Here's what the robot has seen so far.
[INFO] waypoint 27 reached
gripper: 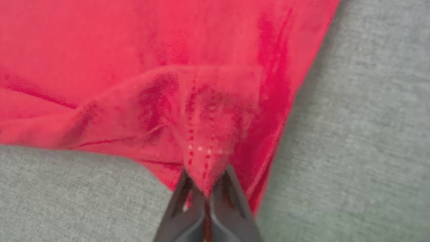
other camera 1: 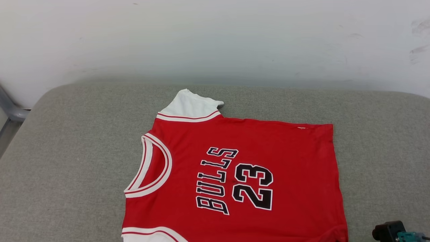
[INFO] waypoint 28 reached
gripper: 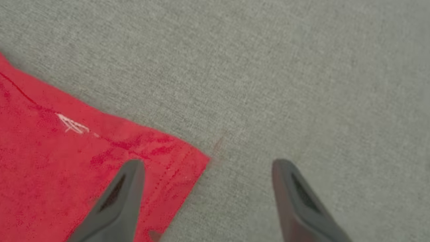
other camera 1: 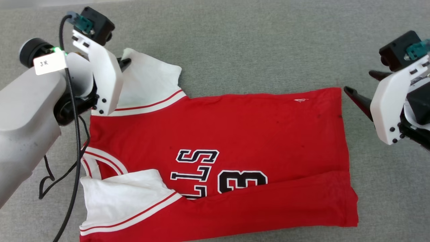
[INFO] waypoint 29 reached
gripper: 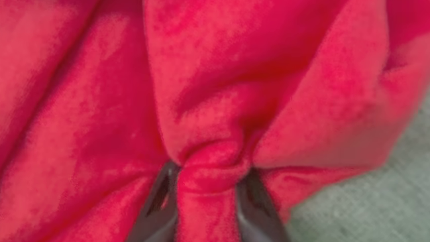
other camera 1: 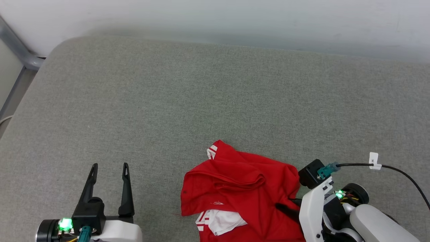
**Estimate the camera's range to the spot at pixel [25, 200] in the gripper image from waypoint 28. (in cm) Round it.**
17

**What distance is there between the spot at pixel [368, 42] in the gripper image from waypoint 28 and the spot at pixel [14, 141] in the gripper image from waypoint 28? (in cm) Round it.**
25

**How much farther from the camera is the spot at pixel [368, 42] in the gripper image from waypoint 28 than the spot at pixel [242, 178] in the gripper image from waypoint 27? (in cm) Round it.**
14

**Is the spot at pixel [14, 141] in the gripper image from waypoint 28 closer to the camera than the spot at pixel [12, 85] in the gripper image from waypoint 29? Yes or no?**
No

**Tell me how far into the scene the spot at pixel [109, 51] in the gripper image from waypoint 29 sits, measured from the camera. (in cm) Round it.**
10

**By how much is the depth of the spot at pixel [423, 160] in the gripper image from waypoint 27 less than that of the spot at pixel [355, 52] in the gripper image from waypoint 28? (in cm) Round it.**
14

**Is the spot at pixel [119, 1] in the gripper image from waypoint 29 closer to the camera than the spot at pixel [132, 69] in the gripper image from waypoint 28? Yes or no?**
Yes

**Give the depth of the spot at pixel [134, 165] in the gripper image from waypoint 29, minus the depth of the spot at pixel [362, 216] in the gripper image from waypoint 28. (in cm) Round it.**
-11

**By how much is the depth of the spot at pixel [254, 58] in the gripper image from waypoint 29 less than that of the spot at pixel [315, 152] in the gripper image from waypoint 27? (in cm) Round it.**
3

